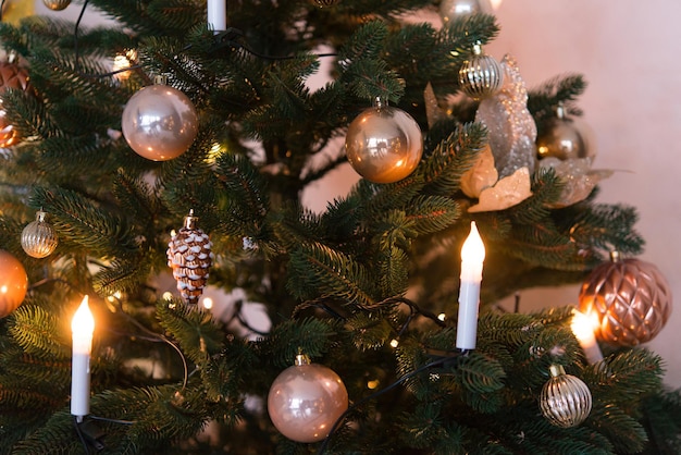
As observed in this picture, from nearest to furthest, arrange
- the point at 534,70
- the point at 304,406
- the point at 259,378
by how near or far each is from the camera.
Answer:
1. the point at 304,406
2. the point at 259,378
3. the point at 534,70

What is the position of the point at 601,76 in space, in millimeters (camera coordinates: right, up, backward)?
(416, 240, -1038)

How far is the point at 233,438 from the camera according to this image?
762 mm

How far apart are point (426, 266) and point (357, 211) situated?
0.31m

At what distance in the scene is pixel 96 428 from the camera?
1.72 feet

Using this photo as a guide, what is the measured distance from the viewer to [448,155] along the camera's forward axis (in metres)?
0.62

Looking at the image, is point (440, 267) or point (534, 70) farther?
point (534, 70)

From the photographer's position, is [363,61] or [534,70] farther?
[534,70]

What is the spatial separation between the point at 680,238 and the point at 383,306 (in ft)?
2.14

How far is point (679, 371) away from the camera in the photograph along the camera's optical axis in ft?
3.25

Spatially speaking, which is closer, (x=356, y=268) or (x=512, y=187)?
(x=356, y=268)

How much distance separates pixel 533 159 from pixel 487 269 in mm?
164

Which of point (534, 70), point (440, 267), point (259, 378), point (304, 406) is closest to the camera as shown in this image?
point (304, 406)

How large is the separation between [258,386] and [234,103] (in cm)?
30

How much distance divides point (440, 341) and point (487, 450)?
0.32 ft

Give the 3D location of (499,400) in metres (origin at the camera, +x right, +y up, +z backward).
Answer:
(0.13, -0.14, -0.53)

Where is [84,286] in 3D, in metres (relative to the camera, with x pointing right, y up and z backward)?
(-0.28, -0.06, -0.71)

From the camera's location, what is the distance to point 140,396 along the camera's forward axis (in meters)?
0.59

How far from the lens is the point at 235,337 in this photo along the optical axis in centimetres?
60

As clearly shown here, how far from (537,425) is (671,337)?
1.76 feet

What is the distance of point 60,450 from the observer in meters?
0.56

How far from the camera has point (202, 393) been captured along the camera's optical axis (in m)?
0.55

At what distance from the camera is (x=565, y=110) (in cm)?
85
